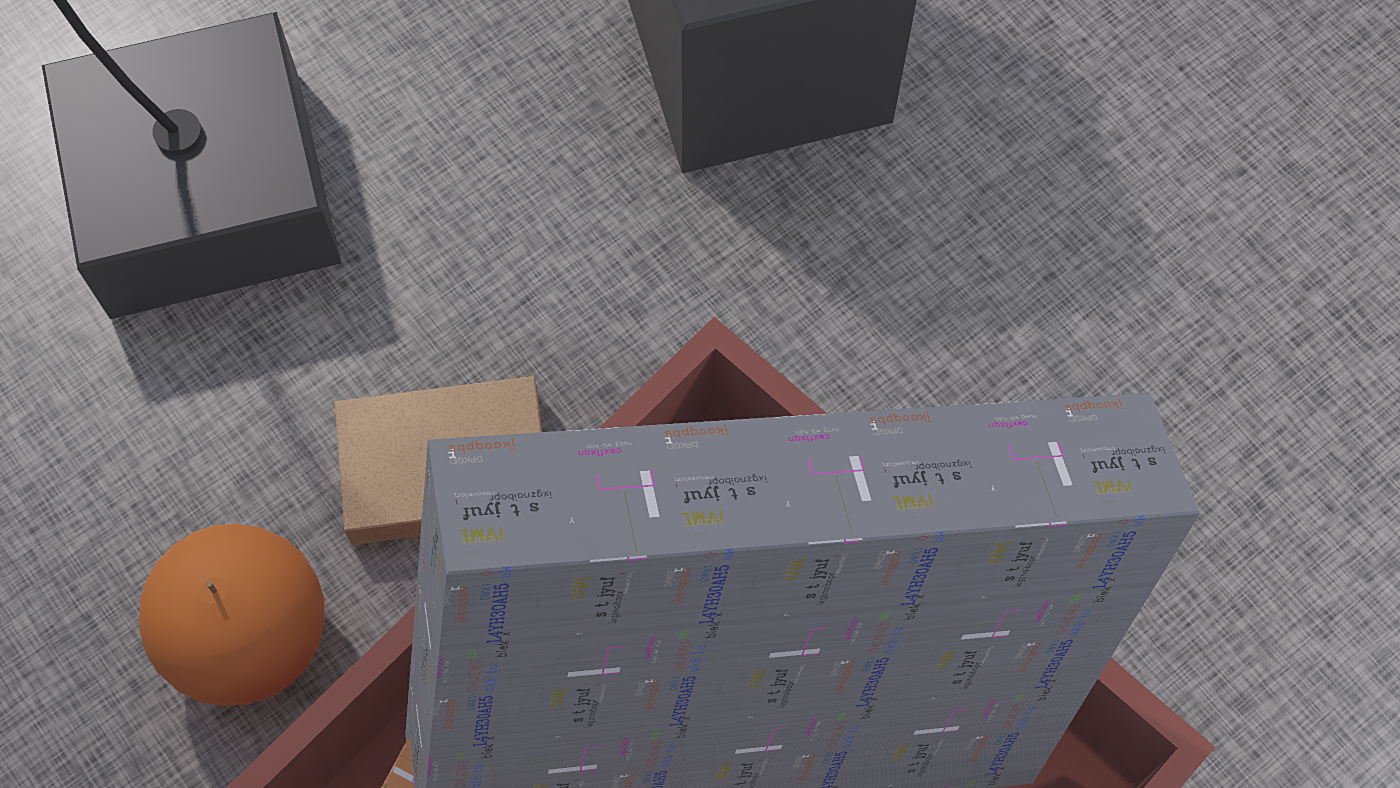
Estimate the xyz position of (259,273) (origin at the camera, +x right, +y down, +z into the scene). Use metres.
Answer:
(-0.226, -0.062, 1.012)

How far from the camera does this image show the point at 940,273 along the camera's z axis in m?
1.03

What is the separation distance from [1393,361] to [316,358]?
0.55 m

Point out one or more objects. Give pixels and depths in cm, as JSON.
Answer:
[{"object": "box", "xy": [783, 595], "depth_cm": 69.7}]

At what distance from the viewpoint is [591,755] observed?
76.7 cm

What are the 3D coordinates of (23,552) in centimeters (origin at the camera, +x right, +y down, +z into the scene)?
(-33.2, 7.8, 96.7)

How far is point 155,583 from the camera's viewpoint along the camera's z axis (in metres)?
0.89

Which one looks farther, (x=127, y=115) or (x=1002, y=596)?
(x=127, y=115)

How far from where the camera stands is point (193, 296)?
39.95 inches

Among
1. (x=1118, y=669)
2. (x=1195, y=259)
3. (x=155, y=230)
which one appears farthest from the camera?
(x=1195, y=259)

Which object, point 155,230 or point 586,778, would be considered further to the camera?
point 155,230

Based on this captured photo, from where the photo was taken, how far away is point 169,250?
3.169ft

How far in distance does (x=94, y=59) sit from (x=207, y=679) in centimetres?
33.2

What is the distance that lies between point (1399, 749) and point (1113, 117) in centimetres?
36.1

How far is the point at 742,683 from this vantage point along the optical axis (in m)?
0.74

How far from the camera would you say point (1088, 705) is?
0.91m

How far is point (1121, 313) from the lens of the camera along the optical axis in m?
1.02

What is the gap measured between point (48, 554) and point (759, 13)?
1.427ft
